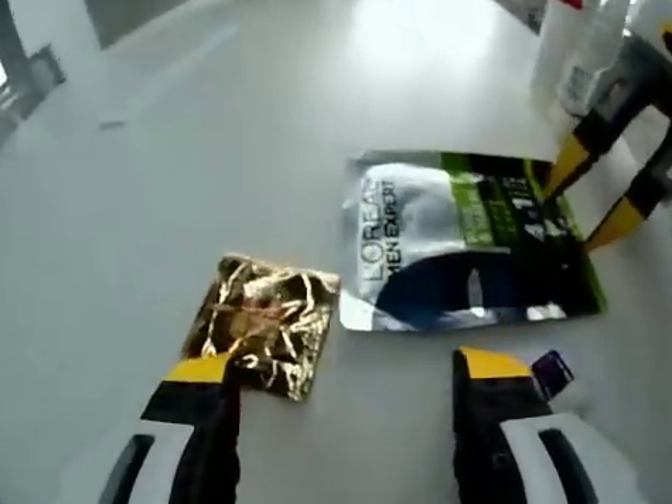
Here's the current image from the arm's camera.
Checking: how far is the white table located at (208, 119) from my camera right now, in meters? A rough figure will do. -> 0.23 m.
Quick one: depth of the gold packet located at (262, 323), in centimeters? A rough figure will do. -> 13 cm.
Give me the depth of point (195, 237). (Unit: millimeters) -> 164 mm.
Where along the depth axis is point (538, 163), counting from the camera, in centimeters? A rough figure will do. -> 18 cm.
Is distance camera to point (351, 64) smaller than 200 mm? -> No.
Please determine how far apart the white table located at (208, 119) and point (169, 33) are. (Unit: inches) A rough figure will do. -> 20 in.
